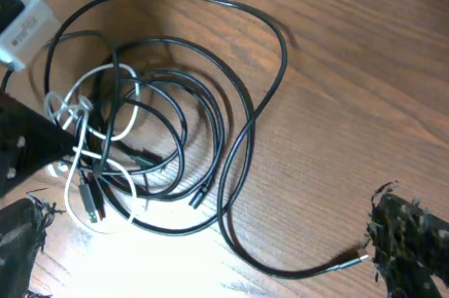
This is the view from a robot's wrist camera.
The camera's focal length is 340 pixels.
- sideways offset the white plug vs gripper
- left: 3.8 inches
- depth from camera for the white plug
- 7.3 inches
